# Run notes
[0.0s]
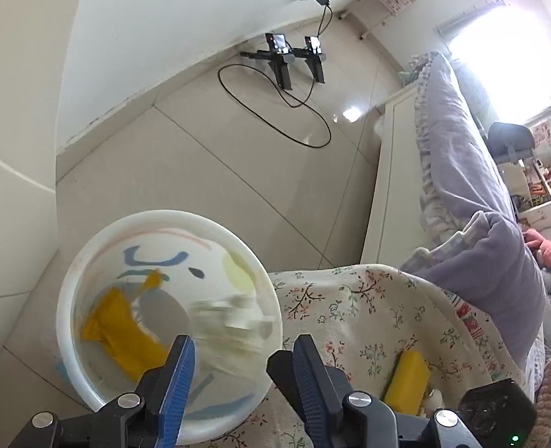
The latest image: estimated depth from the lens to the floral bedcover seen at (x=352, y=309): 32 cm.
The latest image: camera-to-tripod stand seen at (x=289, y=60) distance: 96 cm.
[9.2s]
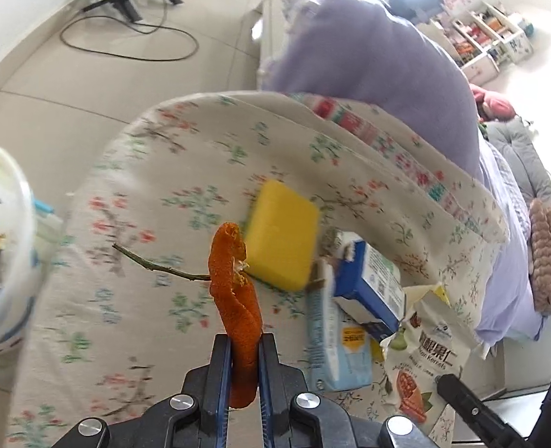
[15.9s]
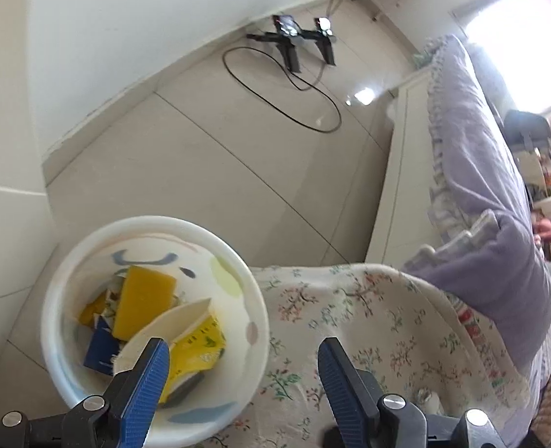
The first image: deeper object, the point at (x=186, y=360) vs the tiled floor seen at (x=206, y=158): The tiled floor seen at (x=206, y=158).
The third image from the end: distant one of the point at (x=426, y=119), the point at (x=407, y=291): The point at (x=426, y=119).
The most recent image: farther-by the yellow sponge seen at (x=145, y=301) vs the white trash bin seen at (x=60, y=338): 13 cm.
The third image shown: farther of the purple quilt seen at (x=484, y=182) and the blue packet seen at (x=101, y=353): The purple quilt.
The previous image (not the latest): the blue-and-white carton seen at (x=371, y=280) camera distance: 25 cm.
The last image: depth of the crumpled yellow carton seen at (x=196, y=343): 26 cm.
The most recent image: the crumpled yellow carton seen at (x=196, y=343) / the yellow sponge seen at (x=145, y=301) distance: 9 cm.
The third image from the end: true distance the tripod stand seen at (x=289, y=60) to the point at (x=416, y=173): 58 cm.
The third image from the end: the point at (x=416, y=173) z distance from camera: 89 cm.
